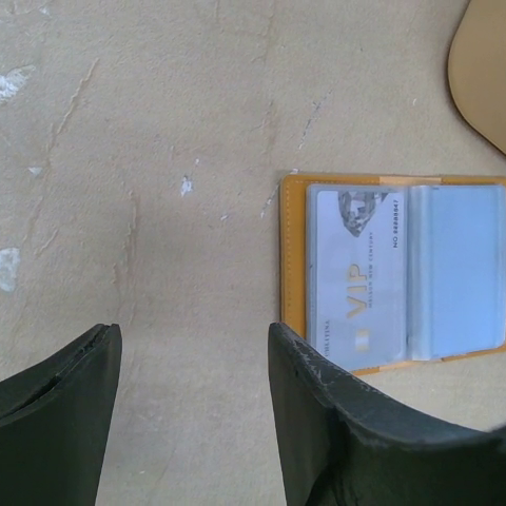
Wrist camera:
- Under 5 centimetres from my fingertips to the card at pixel <356, 248>?
- No
